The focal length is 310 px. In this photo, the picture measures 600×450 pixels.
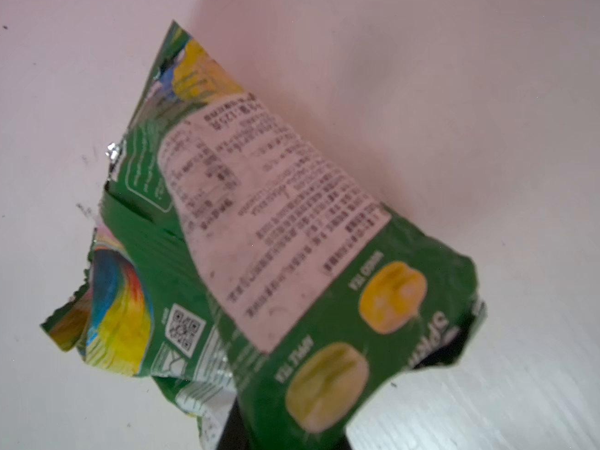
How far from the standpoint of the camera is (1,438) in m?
0.226

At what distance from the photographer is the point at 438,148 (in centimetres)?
11.8

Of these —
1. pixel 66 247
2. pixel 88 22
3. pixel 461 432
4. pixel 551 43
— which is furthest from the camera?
pixel 66 247

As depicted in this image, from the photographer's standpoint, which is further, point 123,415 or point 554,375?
point 123,415

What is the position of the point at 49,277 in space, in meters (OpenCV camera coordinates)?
(-0.163, 0.032, 0.190)

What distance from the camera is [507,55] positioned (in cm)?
10.9

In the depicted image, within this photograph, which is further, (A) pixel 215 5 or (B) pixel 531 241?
(A) pixel 215 5

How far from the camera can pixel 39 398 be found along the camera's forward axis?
0.678 feet

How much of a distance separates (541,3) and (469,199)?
0.062 metres

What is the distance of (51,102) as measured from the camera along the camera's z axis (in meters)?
0.174

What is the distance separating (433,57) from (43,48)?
21.4 centimetres

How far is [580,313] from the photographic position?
112 millimetres

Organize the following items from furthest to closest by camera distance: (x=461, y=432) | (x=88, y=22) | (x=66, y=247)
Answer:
(x=66, y=247)
(x=88, y=22)
(x=461, y=432)

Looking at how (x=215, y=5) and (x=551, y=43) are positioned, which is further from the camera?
(x=215, y=5)

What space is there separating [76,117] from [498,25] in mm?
207

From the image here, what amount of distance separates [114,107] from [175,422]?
0.549ft

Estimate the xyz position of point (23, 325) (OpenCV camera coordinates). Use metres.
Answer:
(-0.193, 0.065, 0.203)

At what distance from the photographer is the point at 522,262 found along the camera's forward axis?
115 mm

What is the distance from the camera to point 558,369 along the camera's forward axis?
0.381ft

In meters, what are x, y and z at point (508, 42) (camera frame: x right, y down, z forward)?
(0.070, -0.058, 0.109)

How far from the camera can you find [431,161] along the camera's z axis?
119 mm

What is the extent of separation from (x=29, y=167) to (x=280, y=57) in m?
0.178
